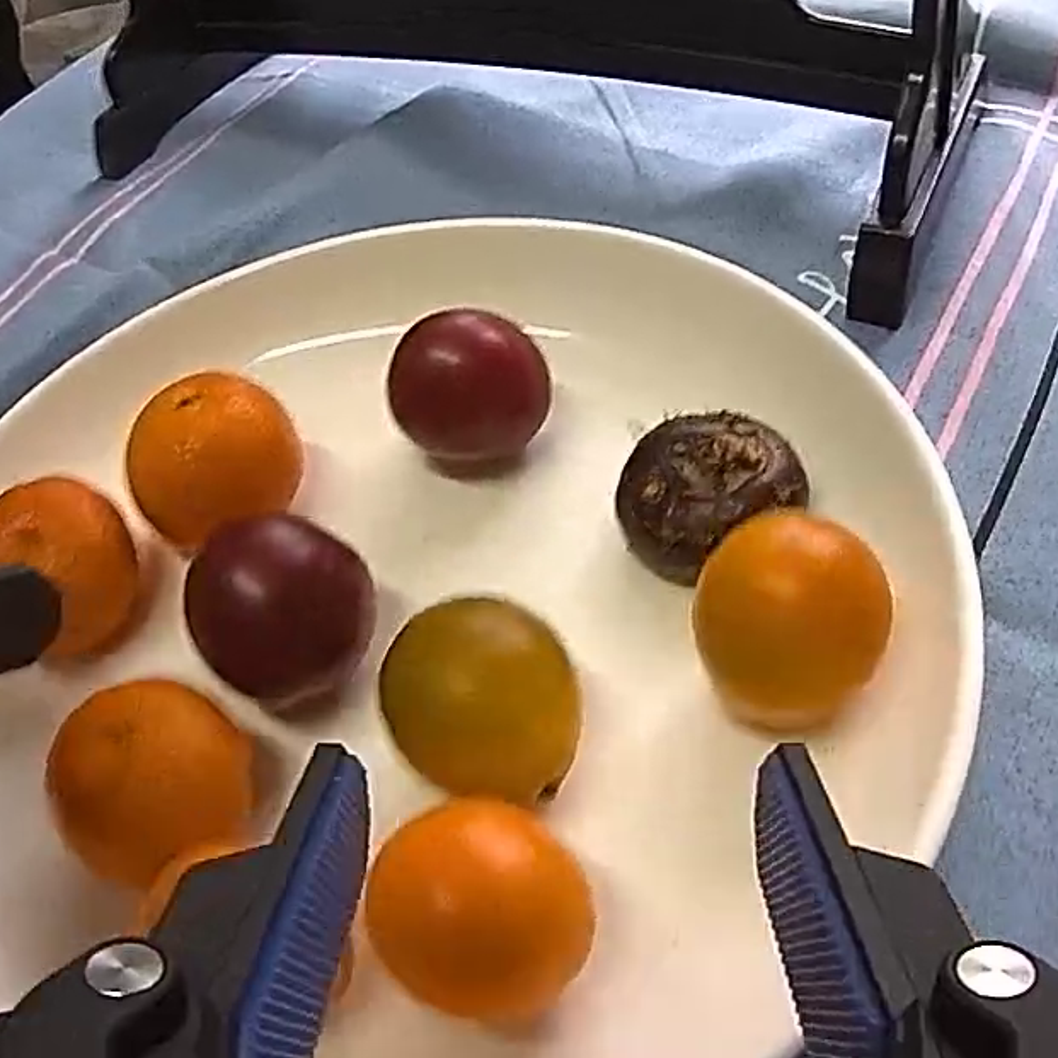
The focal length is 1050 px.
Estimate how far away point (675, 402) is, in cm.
26.0
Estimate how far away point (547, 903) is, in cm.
15.6
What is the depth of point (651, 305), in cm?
26.8
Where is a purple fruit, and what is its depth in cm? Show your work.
Position in the image: (280, 603)
Edge pixels: (231, 685), (324, 530)
Size in the image = √((324 - 231)² + (685 - 530)²) = 181 px
Physical size ≈ 3.7 cm
Distance from the camera = focal length × physical size / size in the image = 1050 × 3.7 / 181 = 21.5 cm
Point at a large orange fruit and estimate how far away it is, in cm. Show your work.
Position in the image: (791, 603)
Edge pixels: (715, 689), (862, 542)
Size in the image = √((862 - 715)² + (689 - 542)²) = 208 px
Physical size ≈ 3.9 cm
Distance from the camera = focal length × physical size / size in the image = 1050 × 3.9 / 208 = 19.7 cm
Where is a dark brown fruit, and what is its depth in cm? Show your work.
Position in the image: (695, 479)
Edge pixels: (625, 538), (777, 432)
Size in the image = √((777 - 625)² + (538 - 432)²) = 185 px
Physical size ≈ 4.0 cm
Distance from the camera = focal length × physical size / size in the image = 1050 × 4.0 / 185 = 22.7 cm
